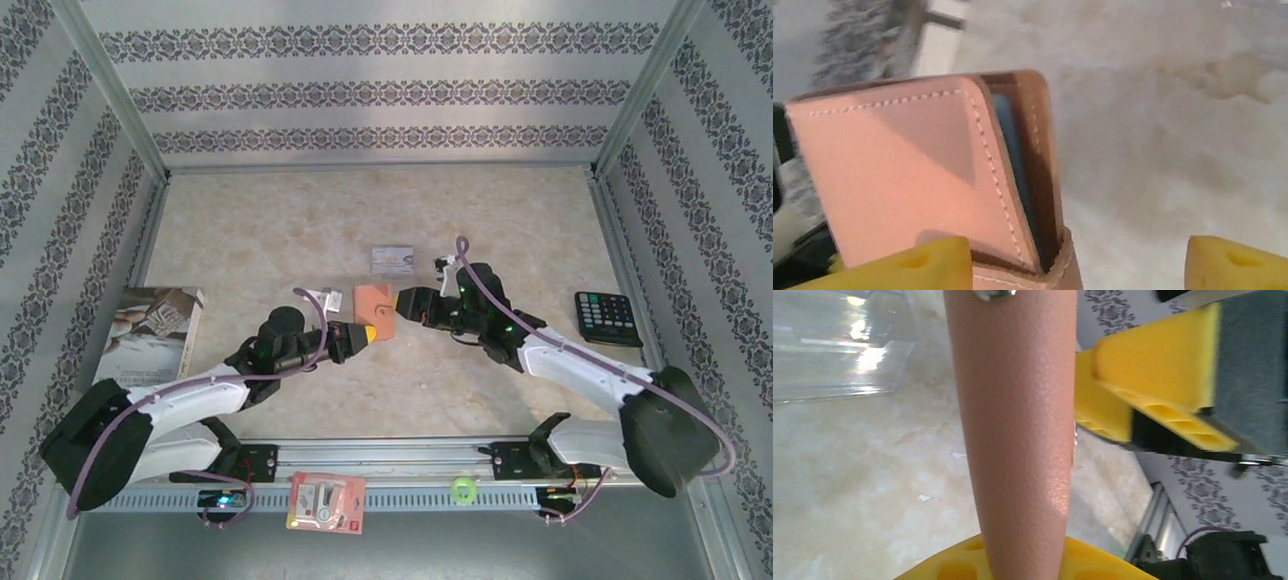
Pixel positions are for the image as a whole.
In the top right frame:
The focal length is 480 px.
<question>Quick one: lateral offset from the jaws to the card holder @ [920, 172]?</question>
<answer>3.8 centimeters to the left</answer>
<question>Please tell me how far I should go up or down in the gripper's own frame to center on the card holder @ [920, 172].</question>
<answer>0.4 centimeters up</answer>
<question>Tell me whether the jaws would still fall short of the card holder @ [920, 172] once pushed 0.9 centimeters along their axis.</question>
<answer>yes</answer>
